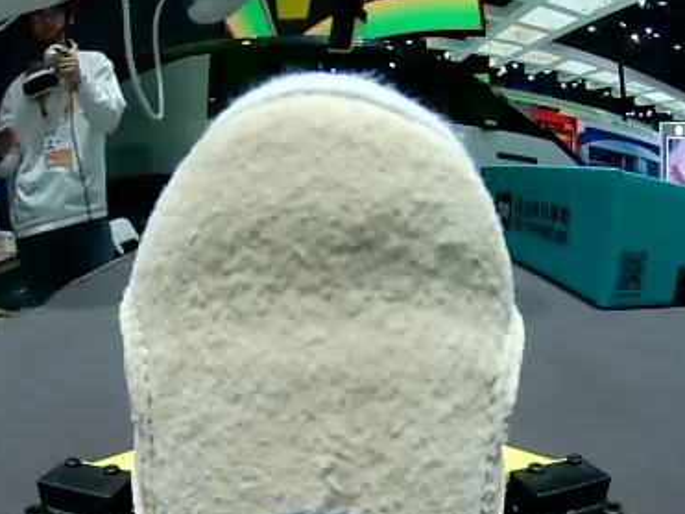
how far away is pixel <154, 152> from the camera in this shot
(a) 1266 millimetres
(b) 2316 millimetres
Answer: (b) 2316 millimetres
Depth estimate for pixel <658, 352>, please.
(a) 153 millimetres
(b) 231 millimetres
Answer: (b) 231 millimetres
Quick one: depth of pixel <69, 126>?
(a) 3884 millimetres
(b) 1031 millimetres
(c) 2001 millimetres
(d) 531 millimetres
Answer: (b) 1031 millimetres
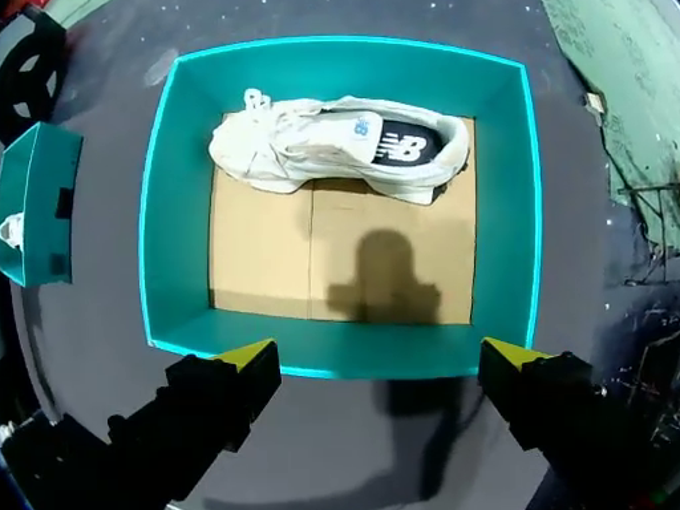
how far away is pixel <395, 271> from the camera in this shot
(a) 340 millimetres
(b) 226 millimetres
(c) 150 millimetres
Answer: (a) 340 millimetres
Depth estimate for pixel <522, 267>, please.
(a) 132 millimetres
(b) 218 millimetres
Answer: (b) 218 millimetres
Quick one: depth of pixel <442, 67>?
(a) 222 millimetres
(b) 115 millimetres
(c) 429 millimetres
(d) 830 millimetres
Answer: (a) 222 millimetres
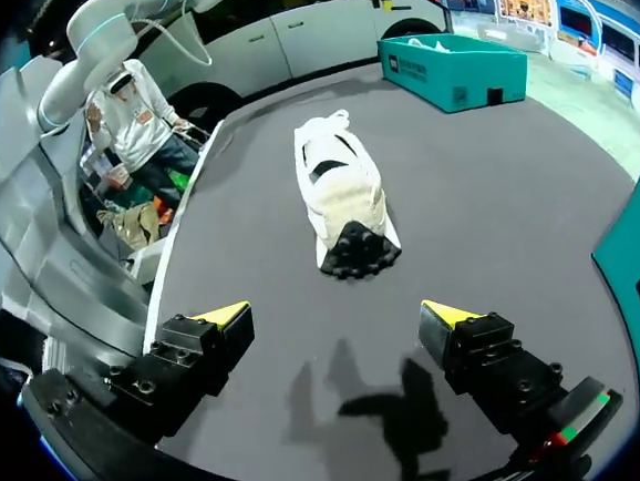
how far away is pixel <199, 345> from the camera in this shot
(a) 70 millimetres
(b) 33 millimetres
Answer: (a) 70 millimetres
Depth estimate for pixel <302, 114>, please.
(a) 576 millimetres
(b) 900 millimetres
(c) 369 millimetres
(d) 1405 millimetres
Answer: (a) 576 millimetres
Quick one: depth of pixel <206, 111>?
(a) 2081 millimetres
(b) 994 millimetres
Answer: (a) 2081 millimetres
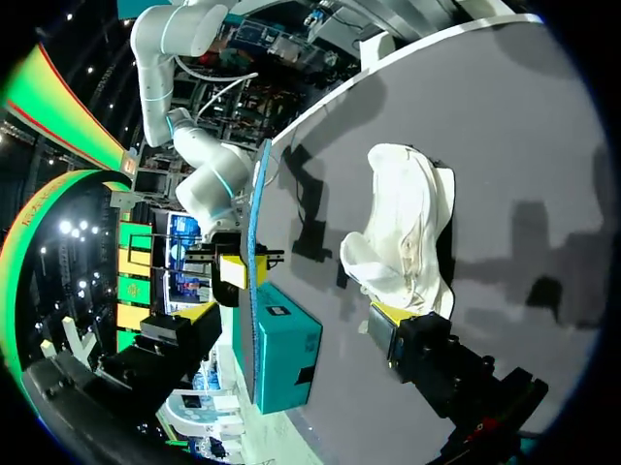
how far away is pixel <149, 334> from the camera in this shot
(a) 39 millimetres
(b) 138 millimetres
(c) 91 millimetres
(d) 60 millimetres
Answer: (d) 60 millimetres
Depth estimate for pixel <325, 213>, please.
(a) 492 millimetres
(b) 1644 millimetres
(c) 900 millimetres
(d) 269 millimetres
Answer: (a) 492 millimetres
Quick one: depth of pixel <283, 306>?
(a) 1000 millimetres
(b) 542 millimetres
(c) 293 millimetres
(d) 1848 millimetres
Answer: (b) 542 millimetres
